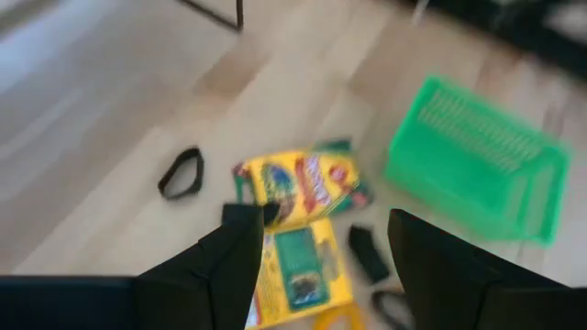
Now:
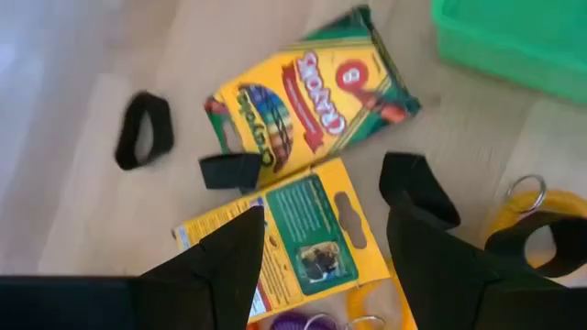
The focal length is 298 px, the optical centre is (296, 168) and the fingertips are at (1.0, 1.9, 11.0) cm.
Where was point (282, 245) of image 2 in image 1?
[279, 271]
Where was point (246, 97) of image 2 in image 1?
[266, 171]
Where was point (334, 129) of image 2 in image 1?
[323, 202]
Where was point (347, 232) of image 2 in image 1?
[326, 268]
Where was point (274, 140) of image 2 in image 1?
[282, 202]
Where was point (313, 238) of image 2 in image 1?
[302, 269]
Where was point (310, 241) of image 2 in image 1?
[300, 271]
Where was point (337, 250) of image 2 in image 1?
[318, 280]
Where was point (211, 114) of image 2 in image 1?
[236, 176]
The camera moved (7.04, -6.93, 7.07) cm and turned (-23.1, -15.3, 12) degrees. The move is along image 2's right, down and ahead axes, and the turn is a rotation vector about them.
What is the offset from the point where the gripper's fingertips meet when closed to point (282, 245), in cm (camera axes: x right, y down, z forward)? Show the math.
Same point in image 1: (279, 271)
Lens distortion: small
Without the rotation = (279, 271) rotated by (23.1, 15.3, -12) degrees = (368, 141)
Disparity in y = 141 - 245 = -104 px
Pixels from centre = 141 - 168 = -27 px
Depth = (focal length · move down - pixels from centre · move ahead) / disparity = (298 · (-6.93) - (-27) · 7.07) / (-104) = (-2065.14 - (-190.89)) / (-104) = -1874.25 / (-104) = 18.0 cm
Right of the camera = (x - centre x) · depth / focal length = (282 - 296) · 18.0 / 298 = -0.8 cm
Down from the camera = (y - centre y) · depth / focal length = (245 - 168) · 18.0 / 298 = 4.7 cm
Offset = (right, down, depth) - fingertips = (-0.8, 4.7, 18.0) - (1.0, 1.9, 11.0) = (-1.8, 2.8, 7.0) cm
Between the fingers? no
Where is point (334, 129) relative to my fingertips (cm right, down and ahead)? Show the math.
Same point in image 1: (323, 202)
Lens distortion: small
Without the rotation = (323, 202) rotated by (23.1, 15.3, -12) degrees = (405, 61)
Disparity in x = 405 - 334 = 71 px
Pixels from centre = 405 - 296 = 109 px
Depth = (focal length · move right - pixels from centre · move ahead) / disparity = (298 · 7.04 - 109 · 7.07) / 71 = (2097.92 - 770.63) / 71 = 1327.29 / 71 = 18.7 cm
Right of the camera = (x - centre x) · depth / focal length = (334 - 296) · 18.7 / 298 = 2.4 cm
Down from the camera = (y - centre y) · depth / focal length = (129 - 168) · 18.7 / 298 = -2.4 cm
Offset = (right, down, depth) - fingertips = (2.4, -2.4, 18.7) - (1.0, 1.9, 11.0) = (1.4, -4.3, 7.7) cm
Between the fingers? no
